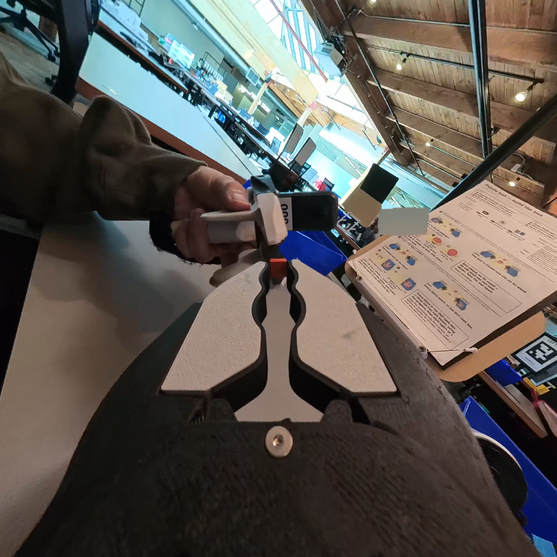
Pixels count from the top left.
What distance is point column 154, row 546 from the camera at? Approximately 38mm
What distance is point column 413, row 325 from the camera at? Approximately 477mm
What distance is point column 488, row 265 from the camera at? Approximately 497mm
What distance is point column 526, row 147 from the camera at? Approximately 3979mm
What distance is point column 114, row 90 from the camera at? Approximately 632mm
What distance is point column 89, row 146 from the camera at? Approximately 228mm
